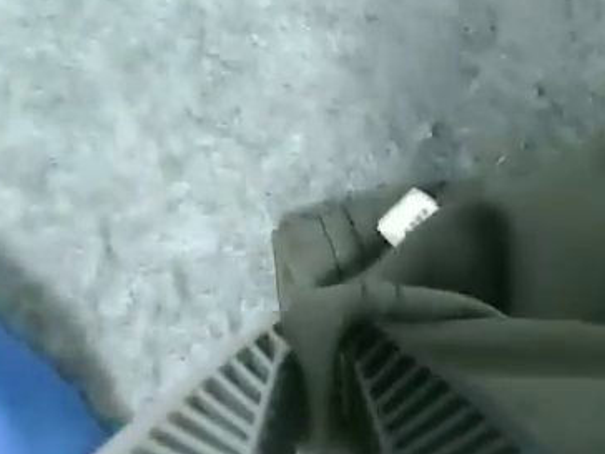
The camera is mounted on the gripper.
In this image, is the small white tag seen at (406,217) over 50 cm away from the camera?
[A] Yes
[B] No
B

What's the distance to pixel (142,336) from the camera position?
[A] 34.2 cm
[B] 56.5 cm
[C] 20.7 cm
C

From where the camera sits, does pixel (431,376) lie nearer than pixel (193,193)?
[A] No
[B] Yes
B

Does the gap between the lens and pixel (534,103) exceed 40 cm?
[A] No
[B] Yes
A

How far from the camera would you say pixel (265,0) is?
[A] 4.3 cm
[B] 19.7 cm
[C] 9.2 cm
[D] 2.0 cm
B

